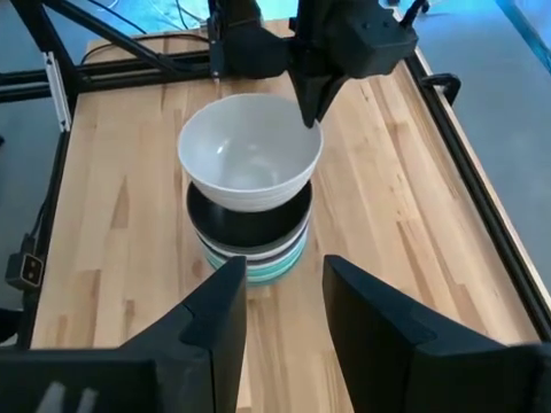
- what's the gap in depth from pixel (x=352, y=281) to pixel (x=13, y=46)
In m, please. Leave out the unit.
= 2.15
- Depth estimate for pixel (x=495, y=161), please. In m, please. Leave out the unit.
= 1.80
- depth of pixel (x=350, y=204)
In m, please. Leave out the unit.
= 0.66
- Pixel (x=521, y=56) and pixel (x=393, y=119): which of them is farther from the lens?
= pixel (x=521, y=56)
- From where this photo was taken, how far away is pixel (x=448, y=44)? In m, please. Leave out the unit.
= 2.24
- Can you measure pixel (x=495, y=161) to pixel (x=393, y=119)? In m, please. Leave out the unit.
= 1.31
